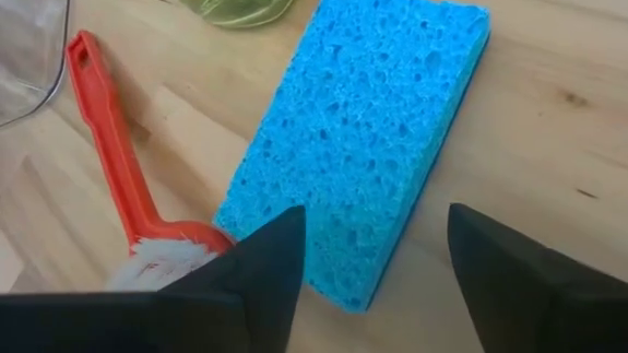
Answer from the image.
What is the depth gap between the gripper fingertips and the red brush at (x=121, y=183), along the approach direction only in mm? A rough figure will do.
=> 37 mm
For the tool to point directly at the flat blue sponge at (x=355, y=128), does it move up or down in the camera picture?
=> up
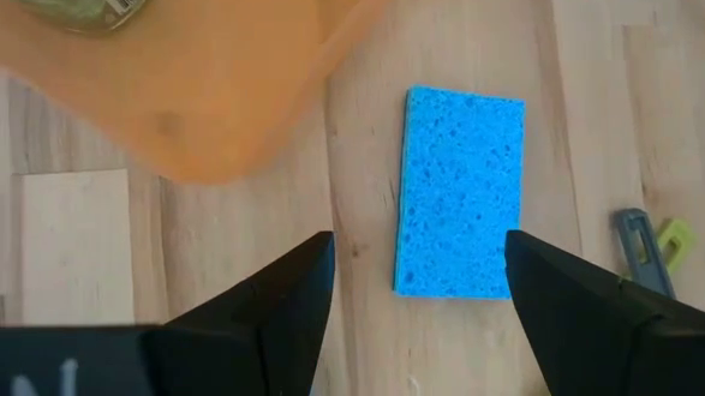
What is the depth gap between the gripper fingertips and the blue sponge at (x=461, y=192), along the approach direction only in mm? A rough figure will do.
=> 84 mm
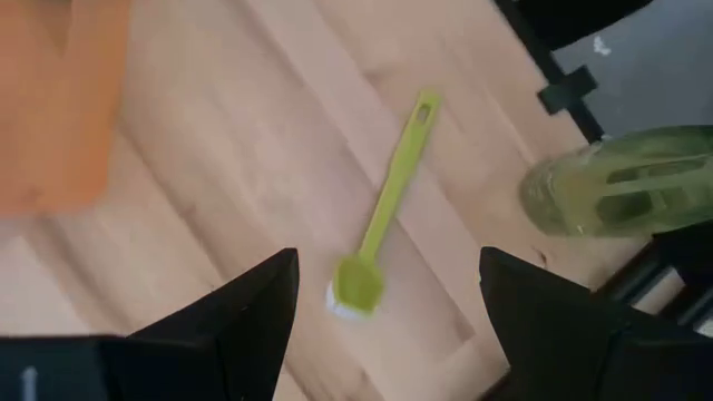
What is the depth gap between the gripper fingertips and the brush at (x=384, y=217), along the approach direction only in mm? A rough figure will do.
=> 175 mm
